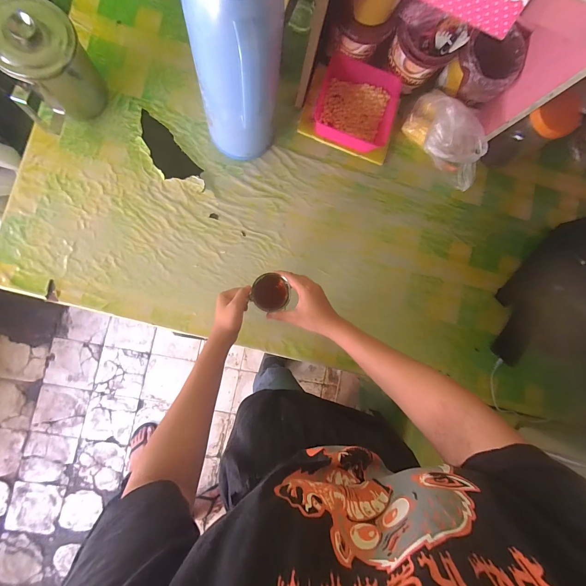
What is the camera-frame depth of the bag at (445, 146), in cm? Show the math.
Opposite edges: (414, 102), (475, 172)
Actual size across the line of sight ≈ 20.3 cm
Apparent size = √((475 − 414)² + (172 − 102)²) = 93 px
Focal length ≈ 280 px
Depth = focal length × actual size / apparent size = 280 × 20.3 / 93 = 61.1 cm
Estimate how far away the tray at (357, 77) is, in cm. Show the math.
Opposite edges: (368, 64), (342, 146)
Actual size across the line of sight ≈ 18.9 cm
Apparent size = √((368 − 342)² + (146 − 64)²) = 86 px
Depth = focal length × actual size / apparent size = 280 × 18.9 / 86 = 61.5 cm
